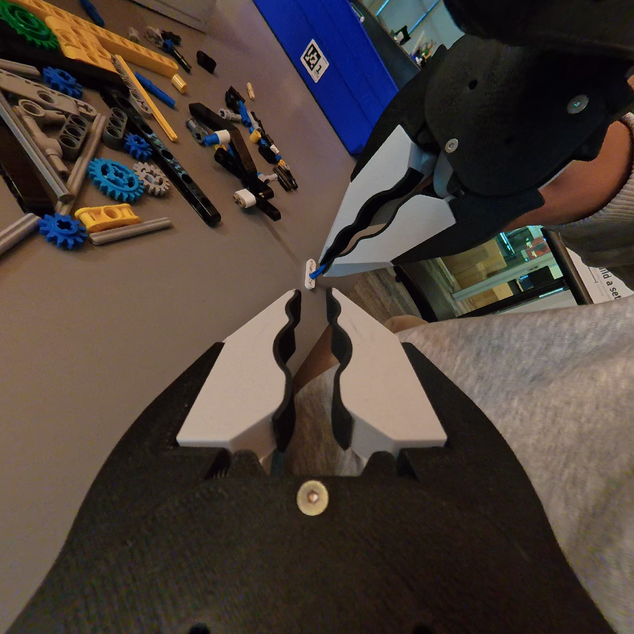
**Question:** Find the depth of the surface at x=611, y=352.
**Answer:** 15.2 centimetres

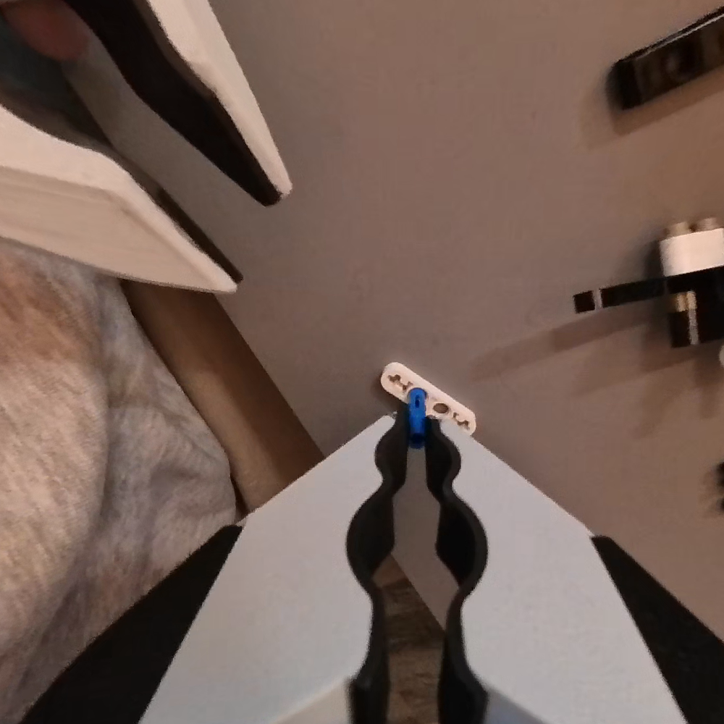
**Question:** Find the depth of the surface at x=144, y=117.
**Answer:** 14.6 centimetres

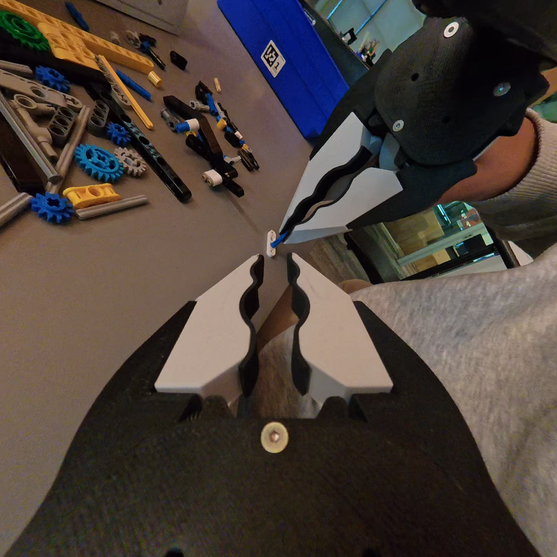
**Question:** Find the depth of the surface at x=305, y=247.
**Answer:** 27.0 centimetres

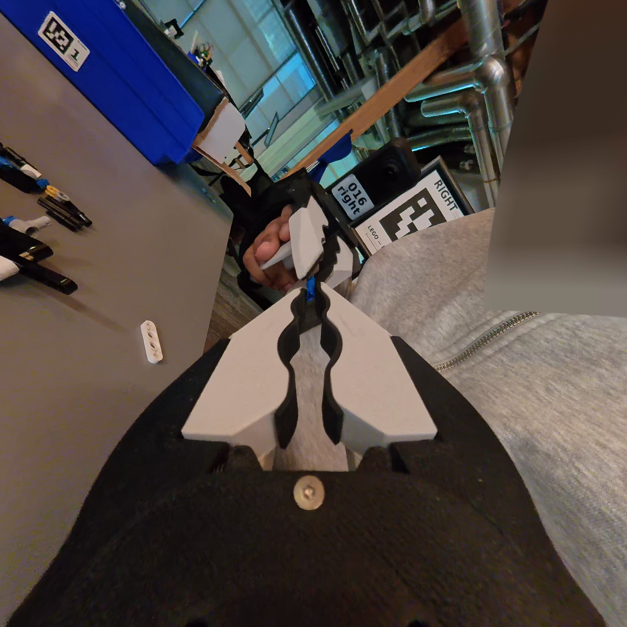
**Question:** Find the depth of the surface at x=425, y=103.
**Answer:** 271.6 centimetres

